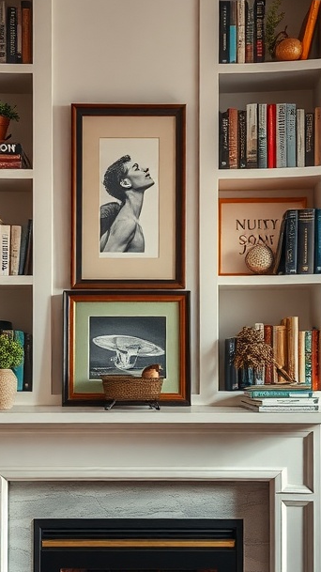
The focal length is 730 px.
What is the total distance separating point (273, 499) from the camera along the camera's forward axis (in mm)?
2758

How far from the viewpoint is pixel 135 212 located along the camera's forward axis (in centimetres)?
297

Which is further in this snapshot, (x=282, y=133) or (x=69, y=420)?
(x=282, y=133)

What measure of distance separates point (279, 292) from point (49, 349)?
100cm

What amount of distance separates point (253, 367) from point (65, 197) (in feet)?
3.31

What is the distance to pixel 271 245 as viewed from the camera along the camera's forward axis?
10.2 ft

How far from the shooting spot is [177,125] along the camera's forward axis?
9.81ft

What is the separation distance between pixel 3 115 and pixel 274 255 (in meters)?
1.23

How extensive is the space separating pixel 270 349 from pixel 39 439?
96 centimetres

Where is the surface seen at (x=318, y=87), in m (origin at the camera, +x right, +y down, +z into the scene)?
(0.63, -0.79, 3.06)

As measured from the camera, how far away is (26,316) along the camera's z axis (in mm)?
3128

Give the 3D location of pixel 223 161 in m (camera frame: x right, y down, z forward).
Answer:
(0.25, -0.50, 3.01)

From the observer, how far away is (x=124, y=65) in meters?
3.02

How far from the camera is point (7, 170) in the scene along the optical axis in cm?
293

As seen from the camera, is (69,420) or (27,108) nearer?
(69,420)

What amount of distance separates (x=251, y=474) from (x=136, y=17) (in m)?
1.86

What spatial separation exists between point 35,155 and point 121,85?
45 cm

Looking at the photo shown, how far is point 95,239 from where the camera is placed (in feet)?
9.66

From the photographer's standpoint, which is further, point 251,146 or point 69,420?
point 251,146

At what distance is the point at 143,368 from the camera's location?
2.90m

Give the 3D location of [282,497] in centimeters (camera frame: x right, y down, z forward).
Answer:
(46, 80, 275)
